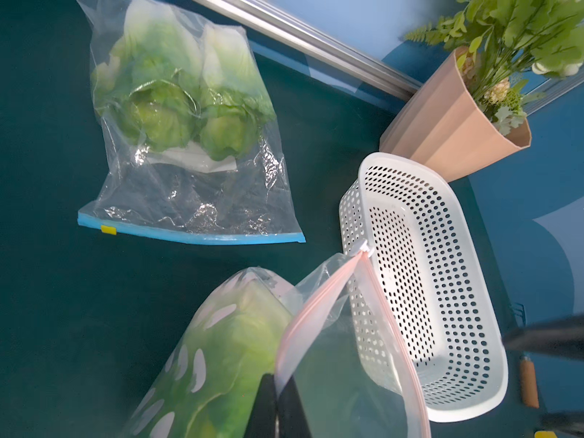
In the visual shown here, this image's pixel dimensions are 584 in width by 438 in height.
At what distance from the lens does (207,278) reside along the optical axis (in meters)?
0.29

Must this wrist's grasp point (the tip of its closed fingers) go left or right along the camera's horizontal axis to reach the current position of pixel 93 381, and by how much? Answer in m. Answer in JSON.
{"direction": "left", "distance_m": 0.181}

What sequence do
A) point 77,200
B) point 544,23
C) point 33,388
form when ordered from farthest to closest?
point 544,23
point 77,200
point 33,388

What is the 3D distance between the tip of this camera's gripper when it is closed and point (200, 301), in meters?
0.21

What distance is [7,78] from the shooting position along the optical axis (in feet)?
0.87

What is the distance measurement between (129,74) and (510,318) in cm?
81.8

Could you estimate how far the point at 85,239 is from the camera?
246mm

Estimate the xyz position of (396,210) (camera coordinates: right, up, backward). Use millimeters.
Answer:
(204, 12, -503)

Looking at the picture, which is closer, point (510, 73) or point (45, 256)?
point (45, 256)

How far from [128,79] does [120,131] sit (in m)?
0.05

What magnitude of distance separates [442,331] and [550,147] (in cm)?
50.5

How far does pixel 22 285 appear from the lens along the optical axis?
209 mm

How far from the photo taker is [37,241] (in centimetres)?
22.6

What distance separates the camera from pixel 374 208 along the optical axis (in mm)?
474

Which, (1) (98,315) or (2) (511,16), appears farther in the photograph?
(2) (511,16)

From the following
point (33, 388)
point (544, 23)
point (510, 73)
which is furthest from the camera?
point (510, 73)

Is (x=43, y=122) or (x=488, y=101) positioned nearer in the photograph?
(x=43, y=122)

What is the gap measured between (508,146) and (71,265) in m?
0.60

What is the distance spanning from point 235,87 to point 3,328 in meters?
0.32

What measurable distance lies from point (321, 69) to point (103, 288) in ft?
1.68

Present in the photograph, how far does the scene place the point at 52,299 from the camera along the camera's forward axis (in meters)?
0.22

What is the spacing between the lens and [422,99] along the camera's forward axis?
453mm

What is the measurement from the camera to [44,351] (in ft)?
0.65

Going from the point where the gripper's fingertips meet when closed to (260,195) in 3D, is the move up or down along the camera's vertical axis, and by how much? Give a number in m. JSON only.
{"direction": "up", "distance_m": 0.083}

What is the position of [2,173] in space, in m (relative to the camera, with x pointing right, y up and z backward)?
(-0.296, 0.044, -0.232)

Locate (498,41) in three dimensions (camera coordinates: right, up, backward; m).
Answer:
(0.300, 0.242, -0.406)

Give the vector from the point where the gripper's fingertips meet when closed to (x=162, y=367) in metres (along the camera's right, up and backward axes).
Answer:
(-0.129, -0.088, -0.146)
